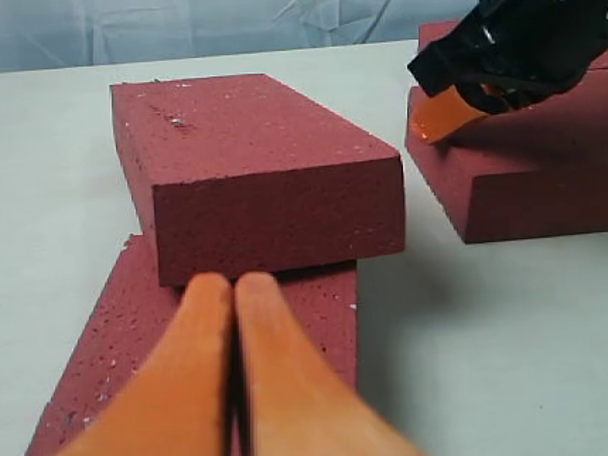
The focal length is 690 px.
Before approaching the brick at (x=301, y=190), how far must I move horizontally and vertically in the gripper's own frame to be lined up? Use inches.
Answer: It's 1.2 in to the right and 1.9 in down in the gripper's frame.
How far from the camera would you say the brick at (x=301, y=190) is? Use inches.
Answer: Maybe 11.4 in.
